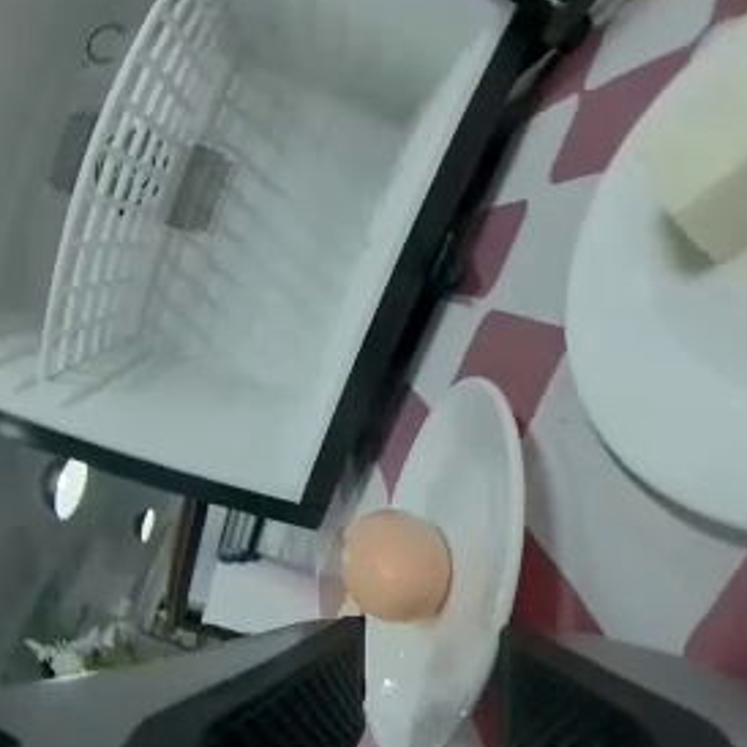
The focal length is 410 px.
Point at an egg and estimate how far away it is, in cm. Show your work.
Location: (399, 571)
Edges: (398, 511), (398, 620)
Apparent size = 620 - 511 = 109 px
Physical size ≈ 4.2 cm
Depth = focal length · physical size / apparent size = 410 · 4.2 / 109 = 15.8 cm
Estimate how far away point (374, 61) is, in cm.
30.5
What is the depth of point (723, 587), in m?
0.08
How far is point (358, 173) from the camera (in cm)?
40.2
